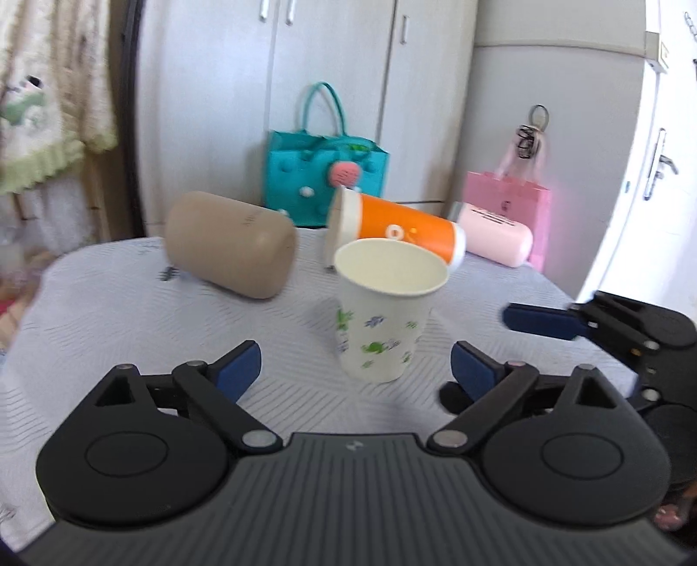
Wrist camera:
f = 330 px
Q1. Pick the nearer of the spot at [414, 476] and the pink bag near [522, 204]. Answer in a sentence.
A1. In the comparison between the spot at [414, 476] and the pink bag near [522, 204], the closer to the camera is the spot at [414, 476].

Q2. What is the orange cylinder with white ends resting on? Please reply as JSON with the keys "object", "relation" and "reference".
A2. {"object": "orange cylinder", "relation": "on", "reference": "table"}

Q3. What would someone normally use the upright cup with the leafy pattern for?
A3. It is normally used for holding a drink.

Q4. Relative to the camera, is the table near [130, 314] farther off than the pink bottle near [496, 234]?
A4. Nope.

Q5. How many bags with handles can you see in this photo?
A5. There are two bags with handles.

